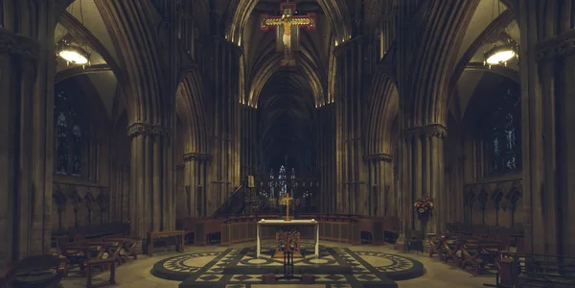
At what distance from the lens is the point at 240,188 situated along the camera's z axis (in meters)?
27.5

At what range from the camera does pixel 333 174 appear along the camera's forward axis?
31875 millimetres

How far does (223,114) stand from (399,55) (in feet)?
44.3

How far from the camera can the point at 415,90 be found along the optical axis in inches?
711

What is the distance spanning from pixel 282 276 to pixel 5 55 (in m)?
7.66

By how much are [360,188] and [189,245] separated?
38.1 ft

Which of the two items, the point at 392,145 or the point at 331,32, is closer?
the point at 392,145

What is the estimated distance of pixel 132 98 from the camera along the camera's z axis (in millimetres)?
17047

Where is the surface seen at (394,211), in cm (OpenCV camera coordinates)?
(632, 400, 2723)

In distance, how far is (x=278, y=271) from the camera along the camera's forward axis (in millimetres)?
11844

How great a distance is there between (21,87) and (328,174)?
103 feet

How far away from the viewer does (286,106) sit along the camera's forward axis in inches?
2383

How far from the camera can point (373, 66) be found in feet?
90.3

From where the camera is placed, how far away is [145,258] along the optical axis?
15.5 meters

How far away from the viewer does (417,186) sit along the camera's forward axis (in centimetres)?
1770

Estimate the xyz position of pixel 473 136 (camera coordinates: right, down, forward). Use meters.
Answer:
(10.33, -0.40, 25.52)

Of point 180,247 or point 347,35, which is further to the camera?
point 347,35

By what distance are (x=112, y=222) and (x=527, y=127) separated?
2256cm

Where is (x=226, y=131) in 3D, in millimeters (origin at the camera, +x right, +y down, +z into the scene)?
(-3867, -822, 29266)

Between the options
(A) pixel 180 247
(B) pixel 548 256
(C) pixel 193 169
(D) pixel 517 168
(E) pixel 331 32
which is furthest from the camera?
(E) pixel 331 32

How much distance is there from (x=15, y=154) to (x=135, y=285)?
394 cm

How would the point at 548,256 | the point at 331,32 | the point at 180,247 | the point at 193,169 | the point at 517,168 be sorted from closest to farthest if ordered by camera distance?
the point at 548,256
the point at 180,247
the point at 517,168
the point at 193,169
the point at 331,32

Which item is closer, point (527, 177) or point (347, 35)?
point (527, 177)
